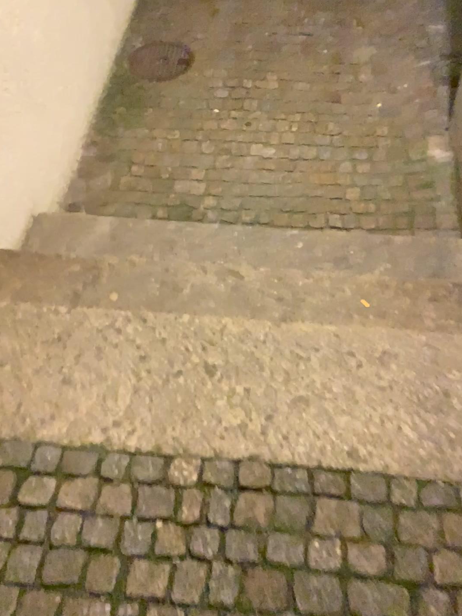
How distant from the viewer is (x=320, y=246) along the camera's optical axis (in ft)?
7.24

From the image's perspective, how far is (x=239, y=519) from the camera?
1244mm

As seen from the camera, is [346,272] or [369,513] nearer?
[369,513]

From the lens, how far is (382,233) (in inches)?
92.1

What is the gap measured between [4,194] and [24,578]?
1.24 m

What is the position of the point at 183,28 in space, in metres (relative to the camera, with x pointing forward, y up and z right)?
(3.31, 1.34, -0.23)

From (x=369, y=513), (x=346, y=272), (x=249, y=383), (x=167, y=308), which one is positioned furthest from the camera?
(x=346, y=272)

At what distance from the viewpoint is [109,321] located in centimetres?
158

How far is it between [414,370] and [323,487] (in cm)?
33

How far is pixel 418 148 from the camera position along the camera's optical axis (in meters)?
2.69

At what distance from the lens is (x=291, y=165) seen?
2656 mm

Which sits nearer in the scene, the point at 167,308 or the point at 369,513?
the point at 369,513

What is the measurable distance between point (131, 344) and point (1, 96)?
3.08 ft

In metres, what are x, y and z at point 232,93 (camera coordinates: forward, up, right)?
(2.98, 0.93, 0.01)

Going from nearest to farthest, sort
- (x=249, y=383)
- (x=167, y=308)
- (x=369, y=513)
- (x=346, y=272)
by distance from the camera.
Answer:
1. (x=369, y=513)
2. (x=249, y=383)
3. (x=167, y=308)
4. (x=346, y=272)

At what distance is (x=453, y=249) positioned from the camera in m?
2.20

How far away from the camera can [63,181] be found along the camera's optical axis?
8.48ft

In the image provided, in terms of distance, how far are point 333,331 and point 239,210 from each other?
1022mm

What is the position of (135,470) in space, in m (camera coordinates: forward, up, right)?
(1.32, -0.31, -0.18)

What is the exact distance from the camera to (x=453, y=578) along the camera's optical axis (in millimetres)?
1158

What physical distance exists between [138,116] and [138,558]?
2.11m

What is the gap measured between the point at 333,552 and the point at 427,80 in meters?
2.36
